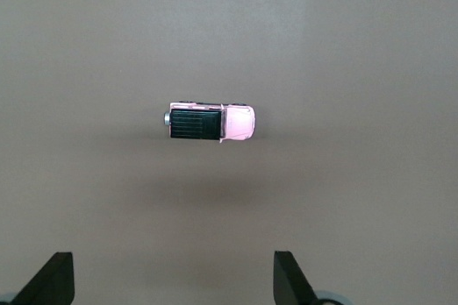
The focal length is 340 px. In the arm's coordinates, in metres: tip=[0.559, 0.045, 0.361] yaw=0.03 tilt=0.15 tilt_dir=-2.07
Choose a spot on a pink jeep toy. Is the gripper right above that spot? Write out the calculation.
Pink jeep toy: at (189, 119)
Where the gripper would land: (205, 125)
Offset right in the picture ≈ -0.021 m
Offset up in the picture ≈ 0.010 m
Picture right, in the arm's axes = (cos(yaw), sin(yaw)) = (cos(0.03), sin(0.03)) = (1.000, 0.030)
Picture up, in the arm's axes = (-sin(yaw), cos(yaw)) = (-0.030, 1.000)
Move = offset right * picture right + offset up * picture up = -0.021 * (1.000, 0.030) + 0.010 * (-0.030, 1.000) = (-0.021, 0.009) m
Target = tip + move = (0.559, 0.045) + (-0.021, 0.009) = (0.538, 0.054) m
Length of the move = sqrt((-0.021)^2 + 0.009^2) = 0.023 m
Lined up (within 0.02 m)? 0.023 >= 0.02, so no
